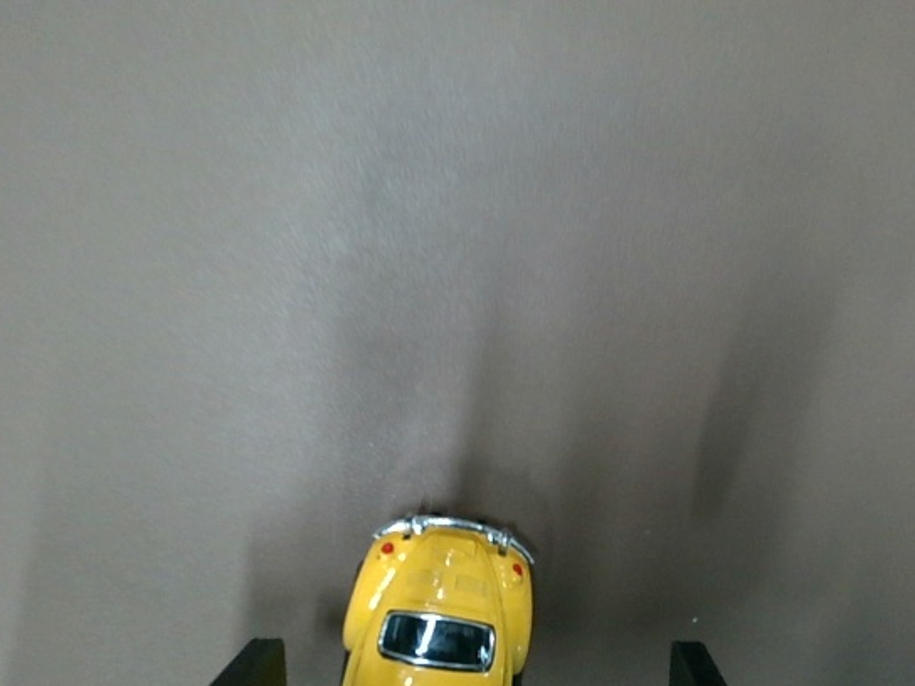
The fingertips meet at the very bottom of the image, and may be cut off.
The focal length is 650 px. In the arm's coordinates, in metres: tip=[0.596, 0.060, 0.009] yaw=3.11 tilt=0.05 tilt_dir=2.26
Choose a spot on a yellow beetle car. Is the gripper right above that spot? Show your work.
Yellow beetle car: pixel (439, 606)
Where the gripper would land: (480, 657)
Offset right in the picture ≈ -0.008 m
Offset up in the picture ≈ 0.023 m
Picture right, in the arm's axes = (cos(yaw), sin(yaw)) = (cos(3.11), sin(3.11)) = (-1.000, 0.032)
Picture up, in the arm's axes = (-sin(yaw), cos(yaw)) = (-0.032, -1.000)
Move = offset right × picture right + offset up × picture up = -0.008 × (-1.000, 0.032) + 0.023 × (-0.032, -1.000) = (0.007, -0.023) m
Goal = tip + move = (0.596, 0.060) + (0.007, -0.023) = (0.603, 0.037) m
Length of the move = √(0.007² + (-0.023)²) = 0.024 m
Lined up (within 0.02 m)? 0.024 ≥ 0.02, so no
